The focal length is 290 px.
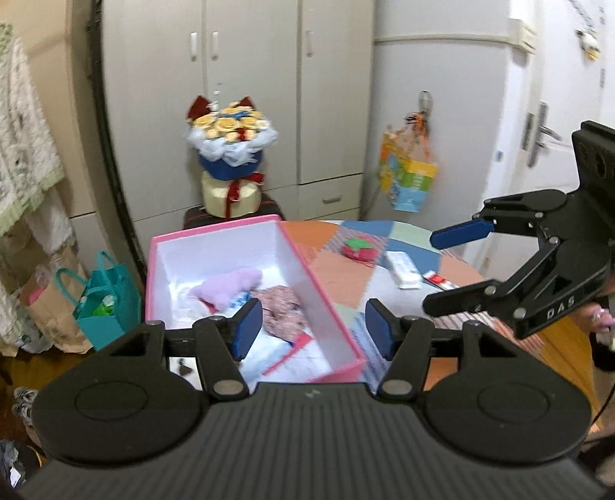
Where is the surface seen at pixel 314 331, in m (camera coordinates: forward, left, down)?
(0.392, -0.005, 0.133)

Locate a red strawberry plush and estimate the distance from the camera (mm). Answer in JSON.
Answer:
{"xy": [359, 246], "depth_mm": 544}

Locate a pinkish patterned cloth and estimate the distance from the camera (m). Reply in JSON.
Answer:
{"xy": [281, 308], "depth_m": 0.389}

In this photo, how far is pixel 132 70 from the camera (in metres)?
0.686

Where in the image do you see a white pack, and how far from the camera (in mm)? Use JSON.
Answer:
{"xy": [402, 269], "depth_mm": 507}

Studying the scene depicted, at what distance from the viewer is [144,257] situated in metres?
1.056

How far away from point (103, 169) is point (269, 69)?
0.828 m

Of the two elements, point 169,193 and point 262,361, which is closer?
point 262,361

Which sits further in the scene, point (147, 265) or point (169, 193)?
point (147, 265)

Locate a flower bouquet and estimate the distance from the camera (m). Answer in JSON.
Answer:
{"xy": [231, 154], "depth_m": 0.739}

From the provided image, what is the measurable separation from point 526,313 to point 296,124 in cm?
109.7

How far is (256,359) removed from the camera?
333 millimetres

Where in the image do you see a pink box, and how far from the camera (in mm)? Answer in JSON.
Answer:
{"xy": [291, 249], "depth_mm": 417}

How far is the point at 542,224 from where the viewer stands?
16.1 cm

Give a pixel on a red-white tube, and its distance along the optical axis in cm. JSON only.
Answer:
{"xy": [442, 281], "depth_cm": 50.8}

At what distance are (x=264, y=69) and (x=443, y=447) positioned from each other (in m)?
1.096

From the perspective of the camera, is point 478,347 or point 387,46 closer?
point 478,347

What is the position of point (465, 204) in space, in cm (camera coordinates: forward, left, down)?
(84.0, -50.5, -10.6)

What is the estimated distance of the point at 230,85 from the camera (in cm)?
88.3

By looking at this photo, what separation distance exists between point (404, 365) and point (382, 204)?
4.325 feet

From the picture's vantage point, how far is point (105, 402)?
1.70 inches

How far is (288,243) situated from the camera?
427mm

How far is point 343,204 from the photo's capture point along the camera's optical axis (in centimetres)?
141.4
